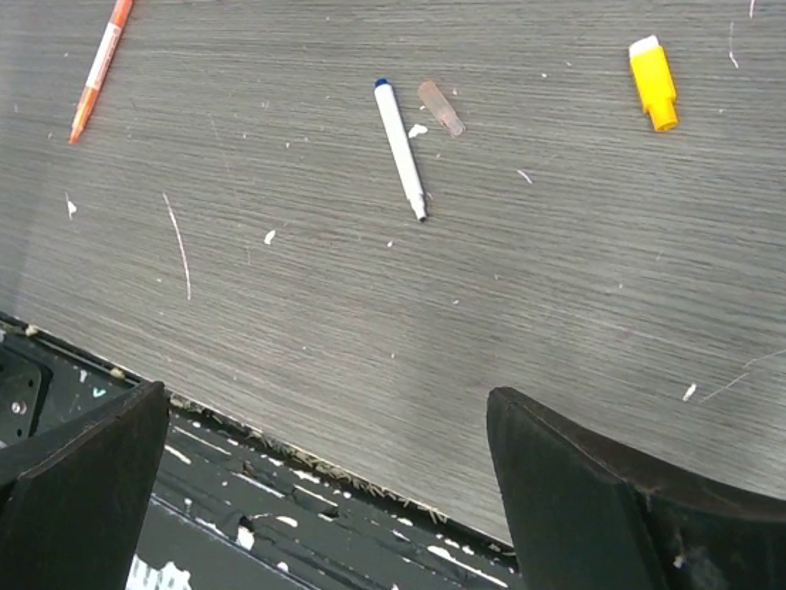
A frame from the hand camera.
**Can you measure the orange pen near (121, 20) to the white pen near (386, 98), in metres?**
0.238 m.

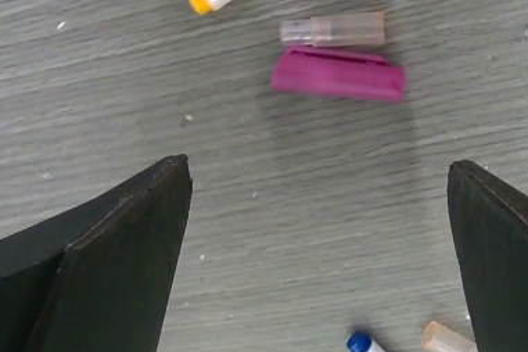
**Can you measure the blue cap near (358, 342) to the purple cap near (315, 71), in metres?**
0.100 m.

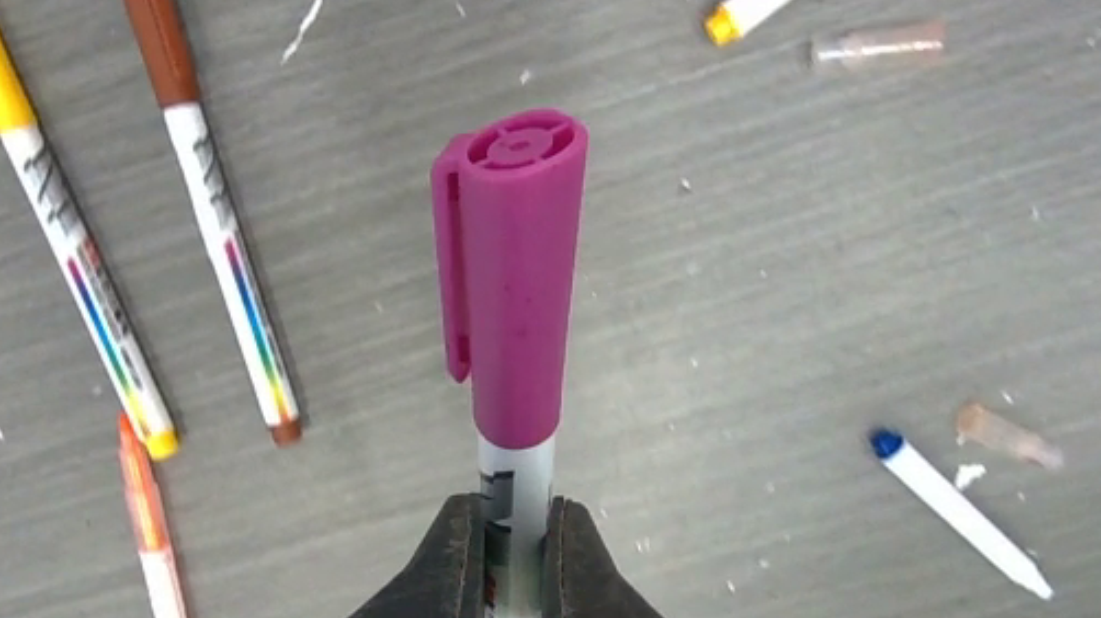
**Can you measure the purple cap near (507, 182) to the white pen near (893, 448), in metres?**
0.218 m.

